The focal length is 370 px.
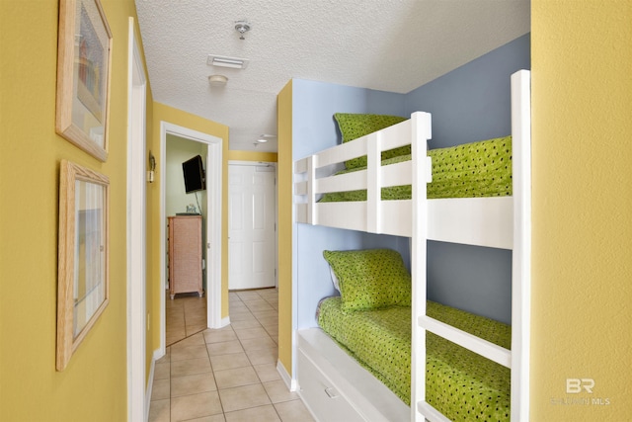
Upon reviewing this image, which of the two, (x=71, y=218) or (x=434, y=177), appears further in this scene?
(x=434, y=177)

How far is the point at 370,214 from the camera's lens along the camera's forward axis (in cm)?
171

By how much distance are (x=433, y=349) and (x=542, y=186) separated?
1.05m

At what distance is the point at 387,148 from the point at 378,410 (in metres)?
1.17

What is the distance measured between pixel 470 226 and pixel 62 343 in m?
1.10

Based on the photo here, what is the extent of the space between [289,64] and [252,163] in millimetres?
3586

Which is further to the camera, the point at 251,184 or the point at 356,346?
the point at 251,184

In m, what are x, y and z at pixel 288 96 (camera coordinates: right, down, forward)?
(-0.21, -0.88, 2.82)

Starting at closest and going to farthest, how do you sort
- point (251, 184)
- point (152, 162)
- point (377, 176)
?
point (377, 176) < point (152, 162) < point (251, 184)

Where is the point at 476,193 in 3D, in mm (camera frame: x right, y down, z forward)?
(550, -61, 1260)

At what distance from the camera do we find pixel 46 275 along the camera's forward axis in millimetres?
629

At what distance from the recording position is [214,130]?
159 inches

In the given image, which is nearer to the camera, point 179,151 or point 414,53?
point 414,53

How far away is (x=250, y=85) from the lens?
2850 millimetres

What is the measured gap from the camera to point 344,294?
2447 millimetres

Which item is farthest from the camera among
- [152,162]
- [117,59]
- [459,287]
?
[152,162]

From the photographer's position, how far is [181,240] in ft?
17.9

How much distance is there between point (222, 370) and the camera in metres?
3.09

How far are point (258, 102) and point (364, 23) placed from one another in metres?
1.54

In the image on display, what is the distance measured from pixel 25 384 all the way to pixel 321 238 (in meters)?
2.32

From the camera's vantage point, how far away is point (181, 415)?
2412 millimetres

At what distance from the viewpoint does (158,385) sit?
2.82 metres

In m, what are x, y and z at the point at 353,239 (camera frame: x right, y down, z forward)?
(0.29, 0.23, 2.90)
